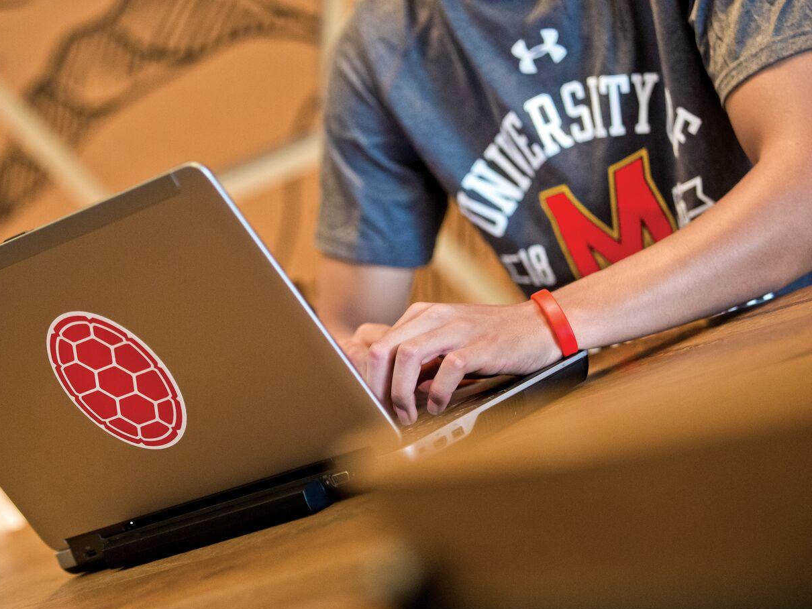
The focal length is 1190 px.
From the laptop near column 153, row 377 to the red silicone wristband near column 557, row 322 it is 27.8 cm.
The estimated distance from the laptop keyboard near column 447, row 414 to the red letter m near column 625, row 217 is 46.7 cm.
Of the red letter m and the laptop near column 153, row 377, the one in front from the camera's view is the laptop.
To fit around the red letter m, the fingers should spread 10.4 cm.
From the image, the width of the red silicone wristband is estimated at 1.2 cm.
